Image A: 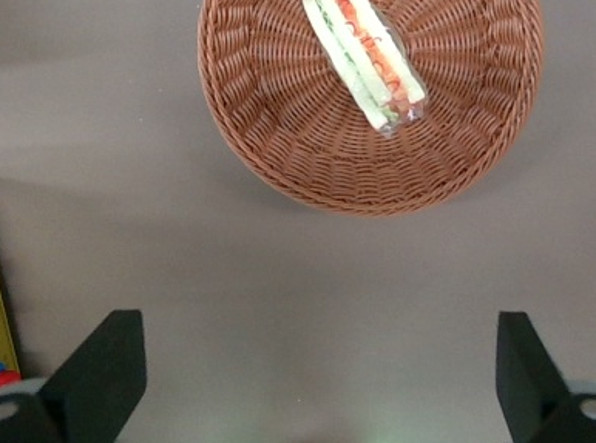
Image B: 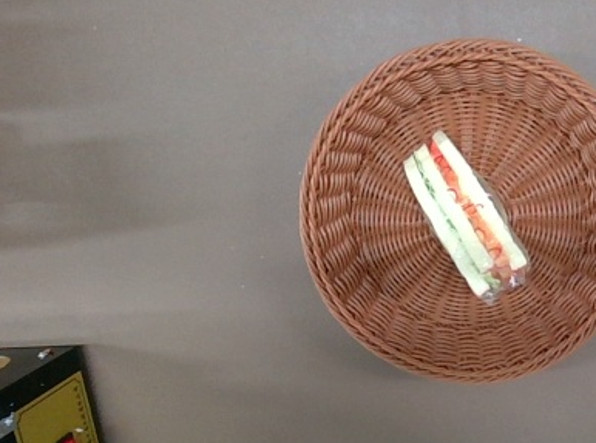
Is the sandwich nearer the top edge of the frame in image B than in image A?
no
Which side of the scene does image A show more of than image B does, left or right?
right
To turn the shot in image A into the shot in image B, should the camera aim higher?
yes
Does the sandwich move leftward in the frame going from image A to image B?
no
